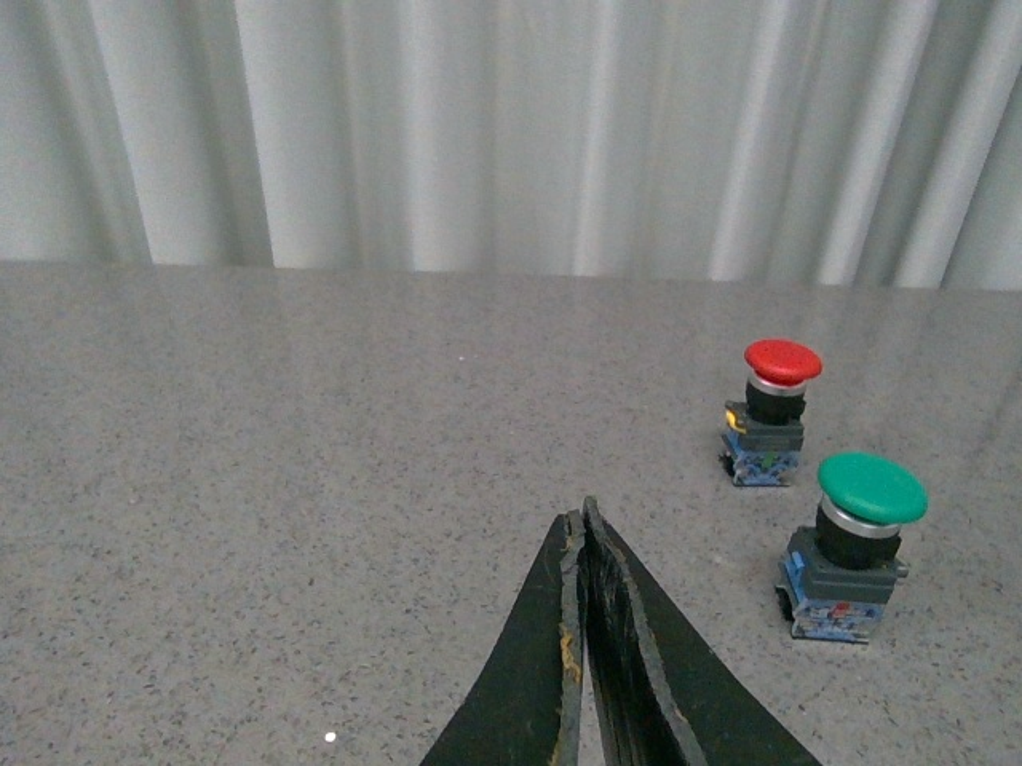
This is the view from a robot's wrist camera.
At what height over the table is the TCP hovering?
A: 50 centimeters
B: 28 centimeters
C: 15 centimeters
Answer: C
